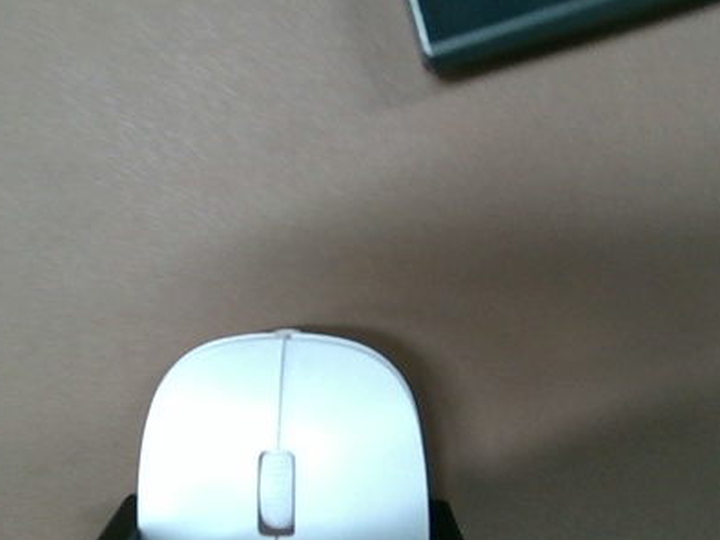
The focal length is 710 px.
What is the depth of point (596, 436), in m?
0.152
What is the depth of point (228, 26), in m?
0.147
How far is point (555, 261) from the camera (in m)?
0.148
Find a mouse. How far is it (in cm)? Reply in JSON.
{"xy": [285, 491], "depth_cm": 13.5}
